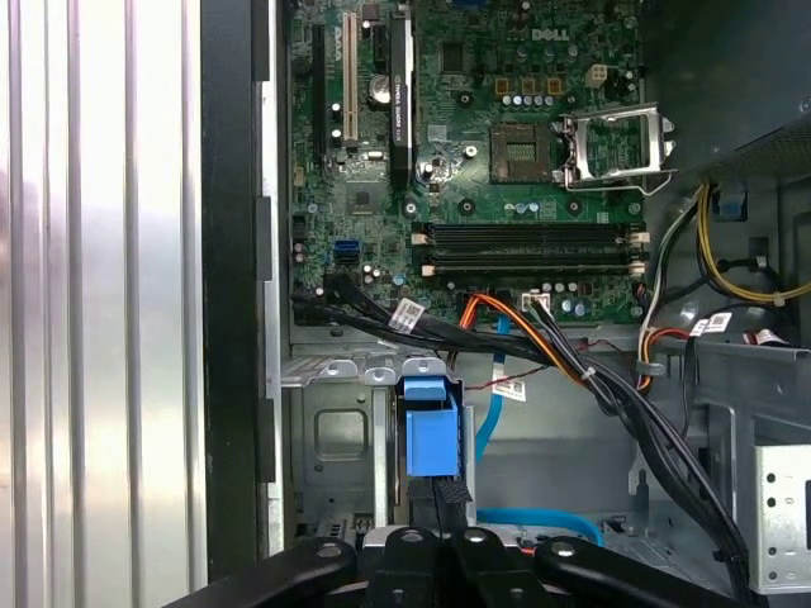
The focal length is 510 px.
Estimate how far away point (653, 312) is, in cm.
34.1
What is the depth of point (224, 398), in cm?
18.3
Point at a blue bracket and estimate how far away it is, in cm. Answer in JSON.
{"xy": [432, 424], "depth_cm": 20.3}
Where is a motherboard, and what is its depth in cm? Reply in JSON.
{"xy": [435, 195], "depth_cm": 34.5}
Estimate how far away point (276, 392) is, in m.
0.190
